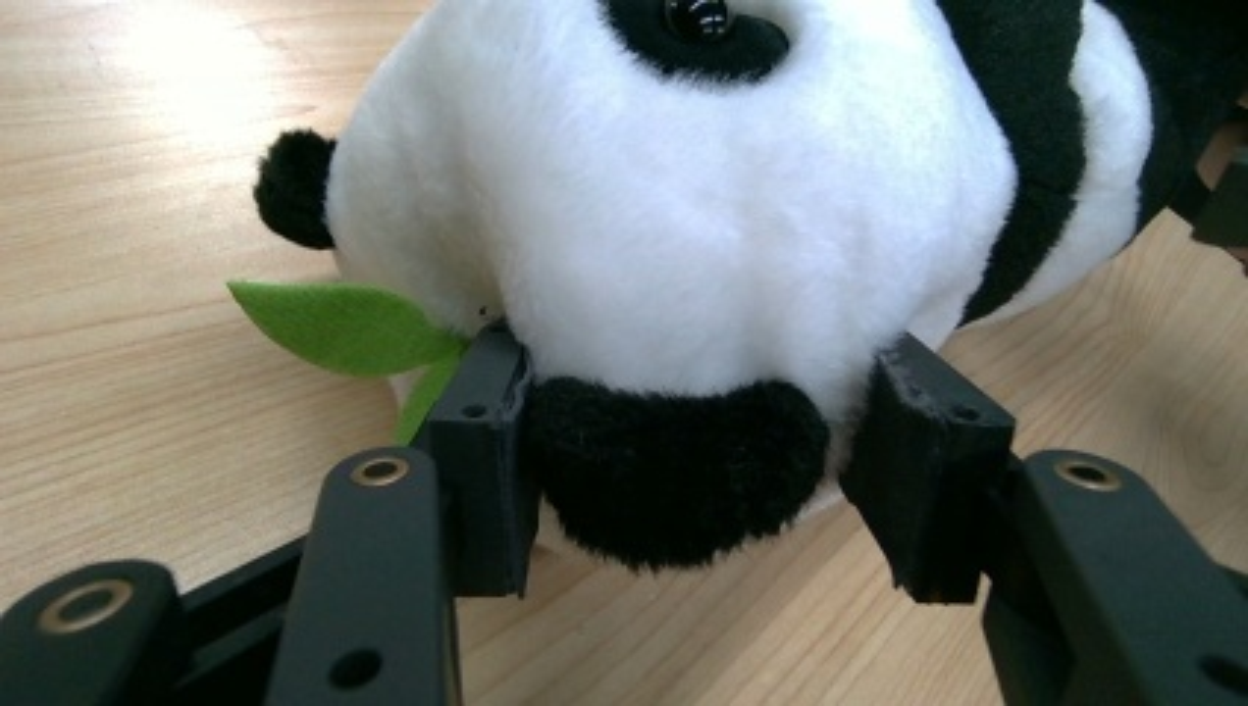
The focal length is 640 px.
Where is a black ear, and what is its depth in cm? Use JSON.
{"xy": [286, 192], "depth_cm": 11.6}
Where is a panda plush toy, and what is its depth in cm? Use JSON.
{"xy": [716, 186], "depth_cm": 8.0}
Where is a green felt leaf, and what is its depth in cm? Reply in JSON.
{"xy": [345, 325], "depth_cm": 11.2}
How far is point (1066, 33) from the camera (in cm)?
10.1
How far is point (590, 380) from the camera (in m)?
0.087
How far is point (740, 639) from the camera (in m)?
0.150
